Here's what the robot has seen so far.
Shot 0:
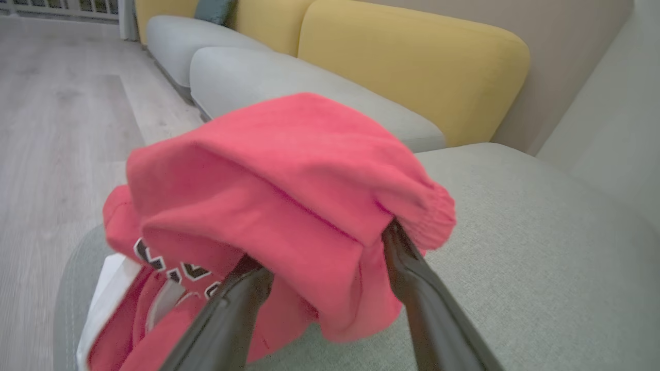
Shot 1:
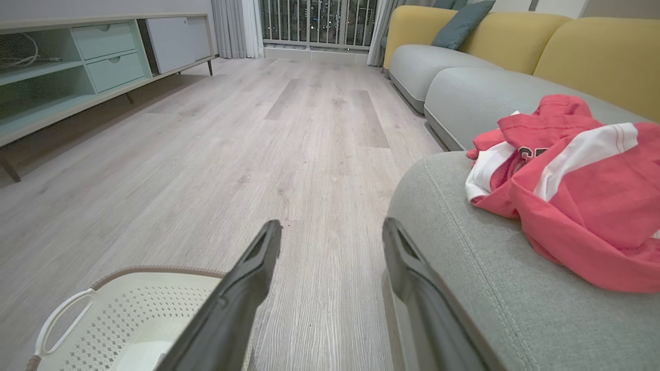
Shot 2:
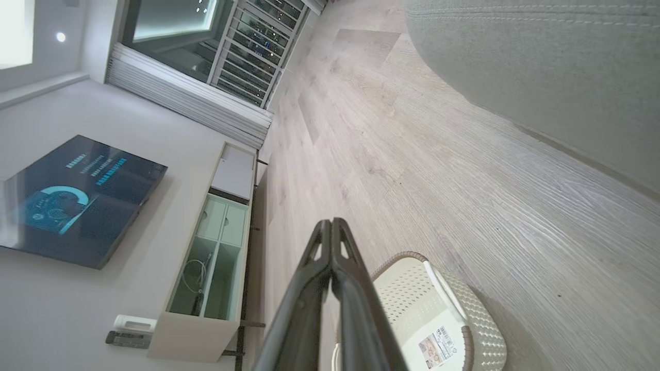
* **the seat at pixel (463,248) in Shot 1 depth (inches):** 12
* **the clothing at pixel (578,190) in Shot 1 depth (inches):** 10
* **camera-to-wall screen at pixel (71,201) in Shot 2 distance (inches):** 63
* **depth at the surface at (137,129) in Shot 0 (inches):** 46
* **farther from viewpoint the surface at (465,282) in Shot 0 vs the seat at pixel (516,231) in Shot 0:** seat at pixel (516,231) in Shot 0
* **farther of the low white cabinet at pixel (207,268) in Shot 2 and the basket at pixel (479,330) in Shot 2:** low white cabinet
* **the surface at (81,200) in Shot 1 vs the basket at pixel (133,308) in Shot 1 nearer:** basket at pixel (133,308) in Shot 1
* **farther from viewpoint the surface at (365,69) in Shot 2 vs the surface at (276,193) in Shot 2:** surface at (276,193) in Shot 2
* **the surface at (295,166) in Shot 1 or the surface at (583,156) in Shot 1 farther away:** surface at (295,166) in Shot 1
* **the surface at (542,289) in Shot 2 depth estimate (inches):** 16
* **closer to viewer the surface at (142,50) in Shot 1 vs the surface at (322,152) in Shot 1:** surface at (322,152) in Shot 1
